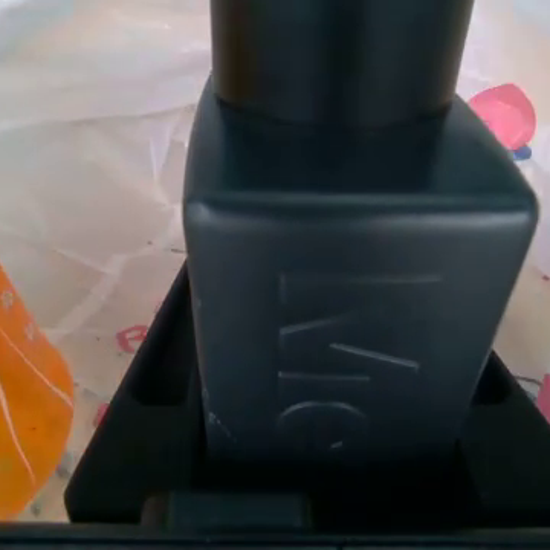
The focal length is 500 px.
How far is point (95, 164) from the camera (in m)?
0.25
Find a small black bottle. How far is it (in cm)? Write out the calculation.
Pixel: (362, 205)
Edge pixels: (187, 232), (532, 232)
Size in the image = 532 − 187 = 345 px
Real size ≈ 3.5 cm
Depth = focal length × real size ÷ size in the image = 500 × 3.5 ÷ 345 = 5.1 cm
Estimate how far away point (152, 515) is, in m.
0.06
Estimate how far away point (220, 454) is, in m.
0.07
